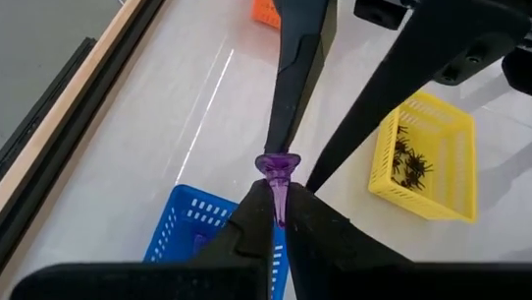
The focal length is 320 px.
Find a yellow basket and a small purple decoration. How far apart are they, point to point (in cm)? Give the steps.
Yellow basket: pixel (440, 126), depth ~ 43.3 cm
Small purple decoration: pixel (277, 165), depth ~ 11.2 cm
Difference across the image ~ 25.2 cm
Depth difference = 43.3 - 11.2 = 32.1 cm
Total distance = sqrt(difference across the image**2 + depth difference**2) = sqrt(25.2**2 + 32.1**2) = 40.8 cm
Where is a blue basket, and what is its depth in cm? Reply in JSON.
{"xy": [195, 214], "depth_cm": 30.5}
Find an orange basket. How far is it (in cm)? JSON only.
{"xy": [265, 15], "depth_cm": 44.4}
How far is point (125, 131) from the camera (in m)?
0.339
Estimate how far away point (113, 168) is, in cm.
32.0
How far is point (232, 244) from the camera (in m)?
0.064
